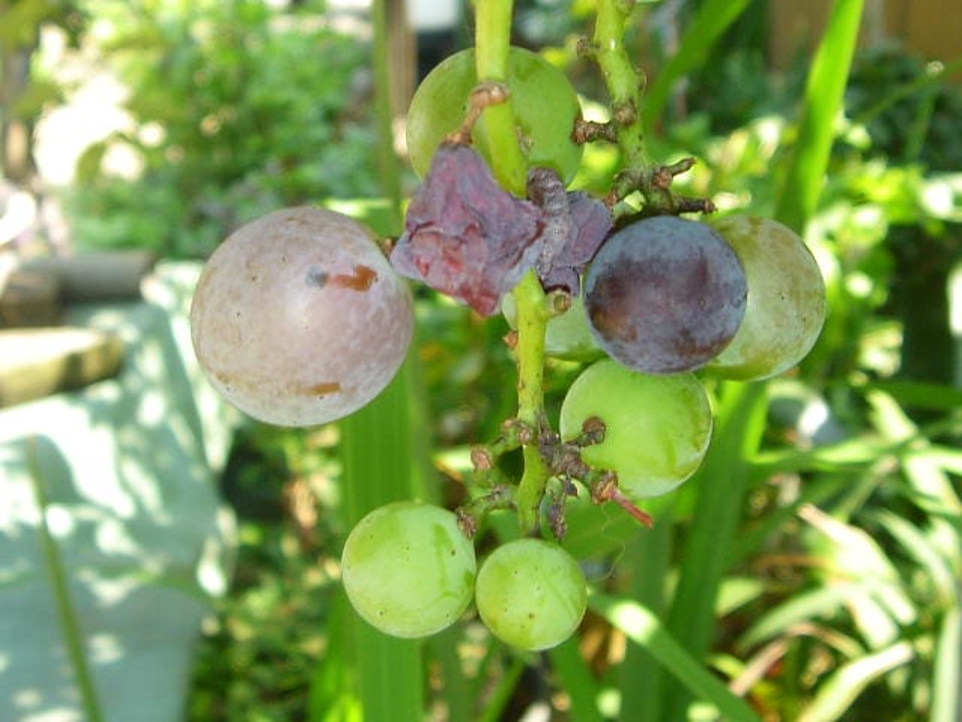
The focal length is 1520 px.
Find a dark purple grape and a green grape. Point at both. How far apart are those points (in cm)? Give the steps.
Dark purple grape: at (665, 295), depth ≈ 12.0 cm
Green grape: at (528, 103), depth ≈ 12.8 cm
Difference across the image ≈ 2.0 cm
Depth difference = 12.8 - 12.0 = 0.8 cm
Distance = sqrt(difference across the image^2 + depth difference^2) = sqrt(2.0^2 + 0.8^2) = 2.2 cm
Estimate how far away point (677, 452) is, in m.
0.131
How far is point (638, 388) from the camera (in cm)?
13.2
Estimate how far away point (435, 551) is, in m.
0.129
